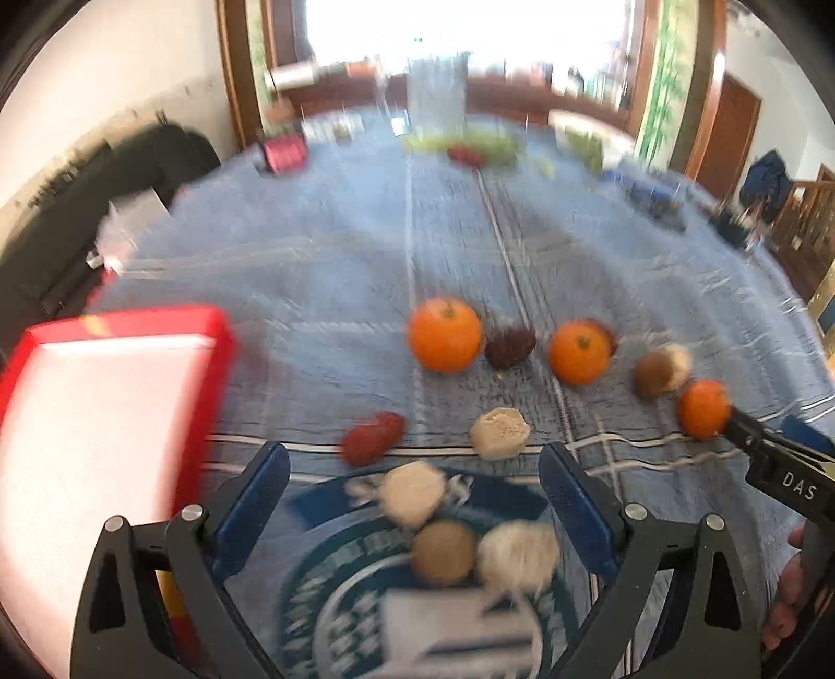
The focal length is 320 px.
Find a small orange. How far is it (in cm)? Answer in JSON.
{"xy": [444, 331], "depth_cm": 13.7}
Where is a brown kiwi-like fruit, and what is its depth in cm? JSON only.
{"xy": [444, 545], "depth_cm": 9.3}
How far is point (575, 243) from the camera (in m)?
0.202
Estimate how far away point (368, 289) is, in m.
0.189
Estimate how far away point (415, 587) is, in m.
0.095
